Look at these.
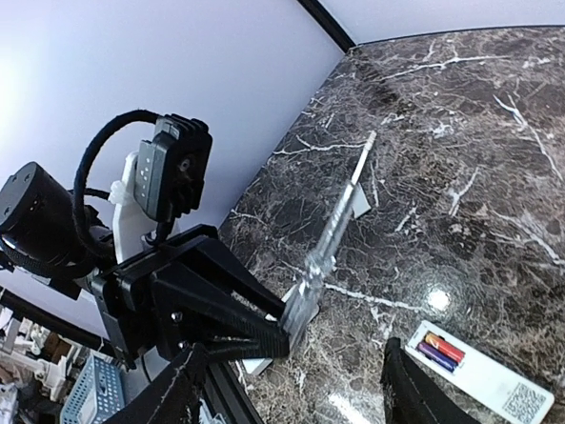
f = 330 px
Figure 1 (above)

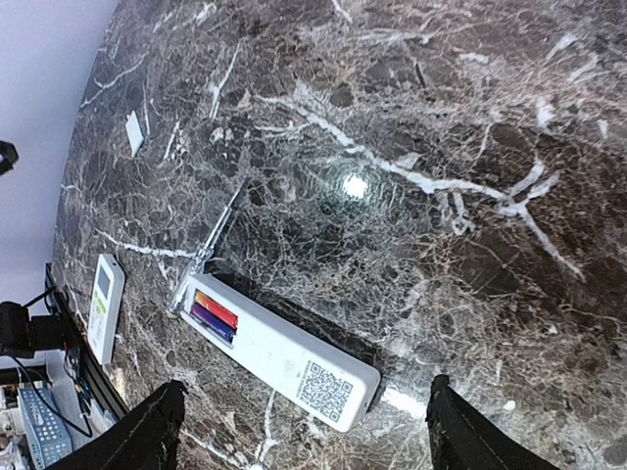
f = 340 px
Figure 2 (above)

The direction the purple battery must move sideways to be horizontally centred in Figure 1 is left.
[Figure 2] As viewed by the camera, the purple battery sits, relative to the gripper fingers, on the left.
